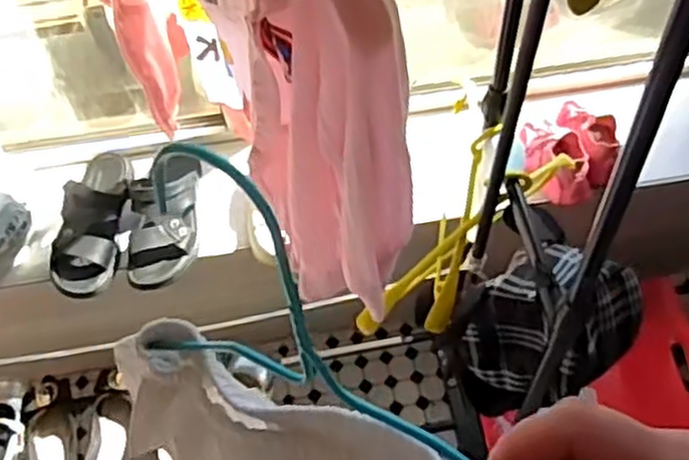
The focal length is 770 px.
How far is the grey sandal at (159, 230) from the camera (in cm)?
129.7
